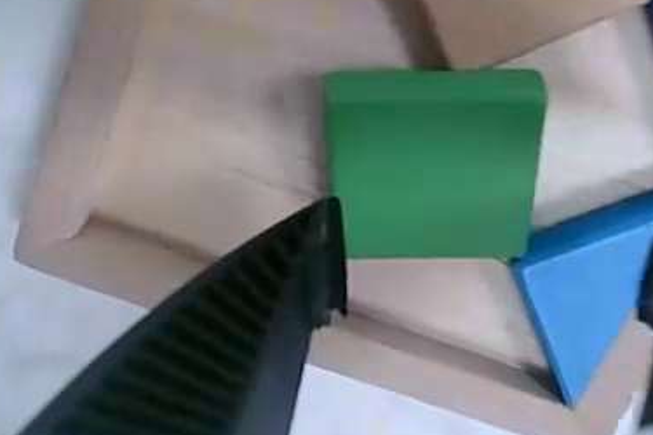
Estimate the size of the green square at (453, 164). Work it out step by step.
Actual span ≈ 3.6 cm
Edges: (329, 164), (537, 164)
Span in the image = 537 - 329 = 208 px
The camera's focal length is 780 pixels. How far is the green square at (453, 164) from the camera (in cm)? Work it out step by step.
Depth = focal length · actual span / span in the image = 780 · 3.6 / 208 = 13.5 cm
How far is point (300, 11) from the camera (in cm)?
14.0
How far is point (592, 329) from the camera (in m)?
0.154
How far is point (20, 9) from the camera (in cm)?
13.9
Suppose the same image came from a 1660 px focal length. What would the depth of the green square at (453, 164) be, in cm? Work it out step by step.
Depth = focal length · actual span / span in the image = 1660 · 3.6 / 208 = 28.7 cm
